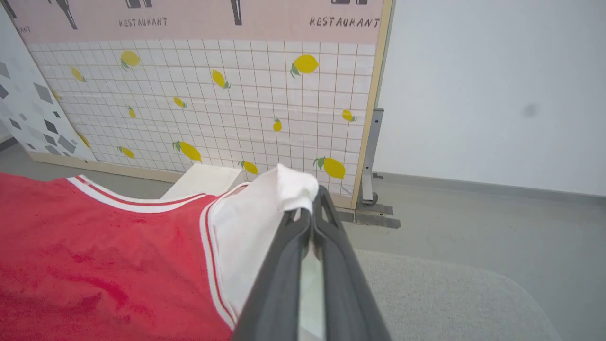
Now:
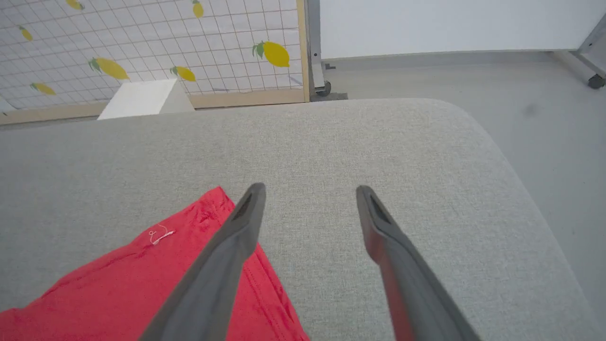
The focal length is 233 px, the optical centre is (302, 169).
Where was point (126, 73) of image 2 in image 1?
[200, 156]
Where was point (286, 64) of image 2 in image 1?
[340, 177]
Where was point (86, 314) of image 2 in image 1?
out of view
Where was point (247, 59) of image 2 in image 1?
[307, 167]
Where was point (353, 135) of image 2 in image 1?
[421, 319]
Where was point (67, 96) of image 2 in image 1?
[144, 161]
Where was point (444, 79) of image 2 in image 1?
[494, 211]
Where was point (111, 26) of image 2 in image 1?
[203, 123]
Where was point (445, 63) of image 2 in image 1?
[495, 194]
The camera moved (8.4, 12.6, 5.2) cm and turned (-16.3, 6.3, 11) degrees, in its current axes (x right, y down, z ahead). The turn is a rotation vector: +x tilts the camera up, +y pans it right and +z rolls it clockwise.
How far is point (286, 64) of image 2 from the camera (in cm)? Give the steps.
Same point in image 1: (340, 177)
Lens distortion: small
Corrected for the turn = (340, 177) rotated by (16.3, -6.3, -11) degrees = (309, 105)
Shift in y = 105 − 64 = 41 px
Pixels from centre = 105 − 169 = -64 px
Depth = (focal length × move down − pixels from centre × move ahead) / shift = (233 × 12.6 − (-64) × 5.2) / 41 = (2935.8 − (-332.8)) / 41 = 3268.6 / 41 = 79.7 cm
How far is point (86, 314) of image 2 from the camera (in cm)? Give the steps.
Same point in image 1: out of view, so can't triangulate
Depth by eye ≈ 20.0 cm
